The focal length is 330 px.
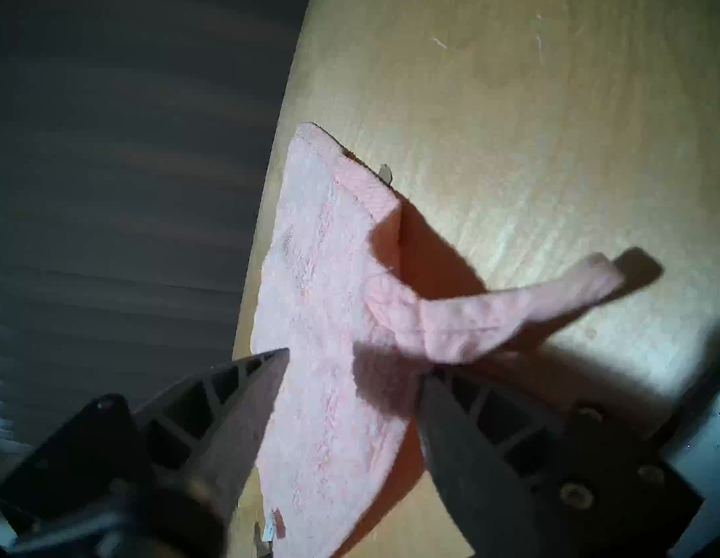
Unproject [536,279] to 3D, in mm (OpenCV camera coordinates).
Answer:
(45, 0, 82)

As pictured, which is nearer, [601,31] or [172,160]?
[601,31]

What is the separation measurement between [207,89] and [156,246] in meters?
0.598

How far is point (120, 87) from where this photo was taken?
793 millimetres

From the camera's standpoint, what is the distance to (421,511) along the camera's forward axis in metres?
0.112

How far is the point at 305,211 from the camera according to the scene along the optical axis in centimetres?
26.4

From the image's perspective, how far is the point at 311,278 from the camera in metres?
0.229

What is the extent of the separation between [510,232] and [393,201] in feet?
0.209

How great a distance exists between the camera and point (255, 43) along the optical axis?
839 mm

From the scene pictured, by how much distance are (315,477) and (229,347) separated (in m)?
1.481

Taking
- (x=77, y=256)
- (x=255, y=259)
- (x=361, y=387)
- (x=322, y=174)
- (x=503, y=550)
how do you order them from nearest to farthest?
(x=503, y=550) < (x=361, y=387) < (x=322, y=174) < (x=255, y=259) < (x=77, y=256)

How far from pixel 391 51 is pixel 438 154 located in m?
0.090

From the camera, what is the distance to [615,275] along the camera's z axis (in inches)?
2.47

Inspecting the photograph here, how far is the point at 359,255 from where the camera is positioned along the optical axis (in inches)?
6.29

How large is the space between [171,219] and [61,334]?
0.808m

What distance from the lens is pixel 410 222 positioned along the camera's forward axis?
0.447 feet

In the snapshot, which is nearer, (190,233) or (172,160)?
(172,160)

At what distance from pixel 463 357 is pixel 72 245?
1438mm

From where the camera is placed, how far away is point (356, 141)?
201 millimetres

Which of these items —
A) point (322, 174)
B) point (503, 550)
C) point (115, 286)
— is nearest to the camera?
point (503, 550)

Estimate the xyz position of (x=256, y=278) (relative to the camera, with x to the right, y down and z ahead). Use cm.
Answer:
(-16.9, 0.0, 52.4)

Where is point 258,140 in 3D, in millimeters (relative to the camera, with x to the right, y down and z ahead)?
(-335, -455, 1016)

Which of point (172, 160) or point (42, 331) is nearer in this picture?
point (172, 160)
